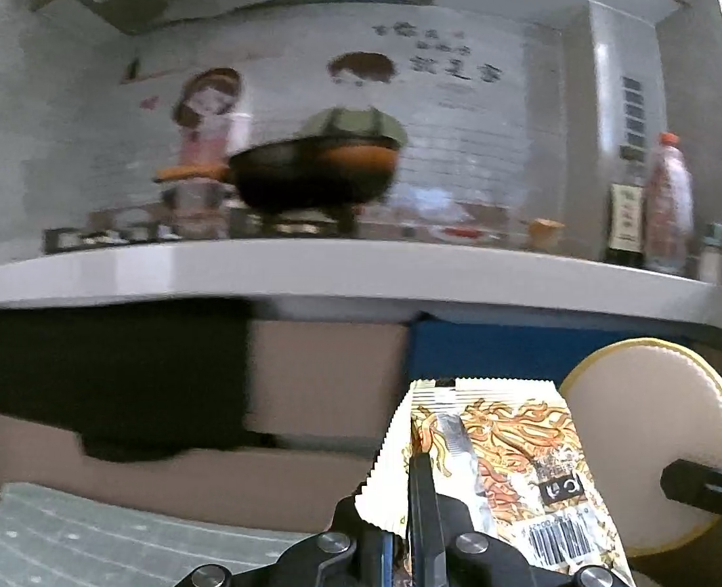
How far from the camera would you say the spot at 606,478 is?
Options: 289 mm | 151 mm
151 mm
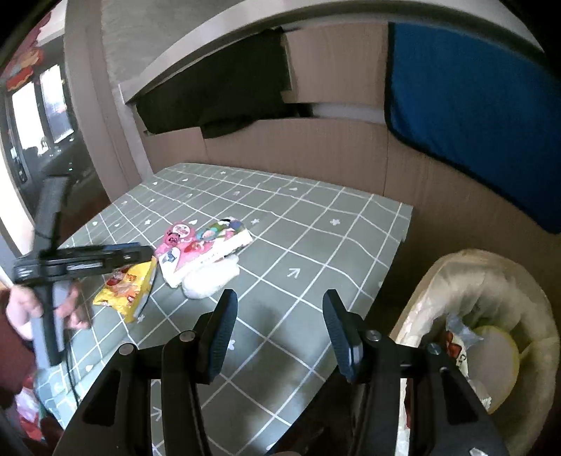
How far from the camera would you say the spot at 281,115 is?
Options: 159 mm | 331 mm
331 mm
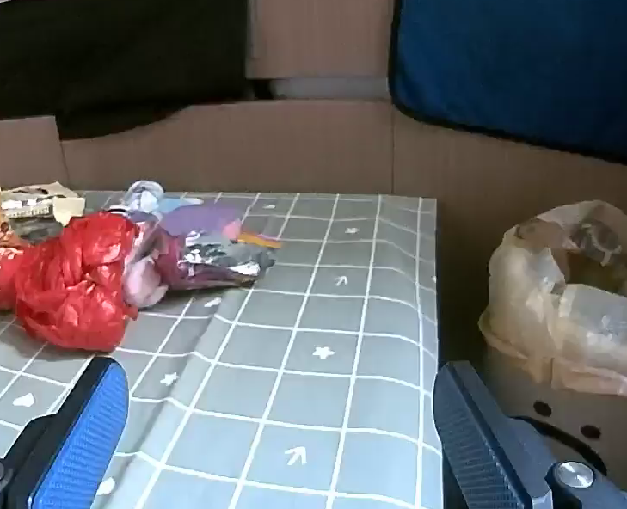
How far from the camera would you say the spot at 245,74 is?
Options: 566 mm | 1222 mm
566 mm
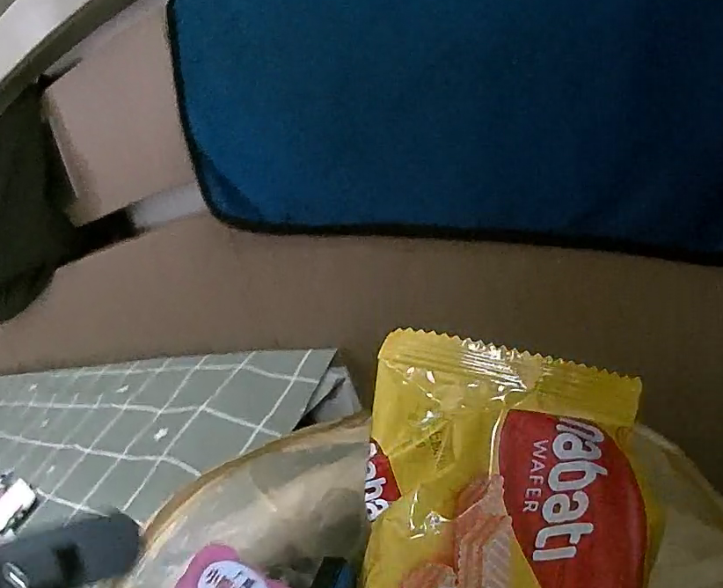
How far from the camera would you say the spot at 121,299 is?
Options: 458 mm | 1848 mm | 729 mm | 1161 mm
458 mm
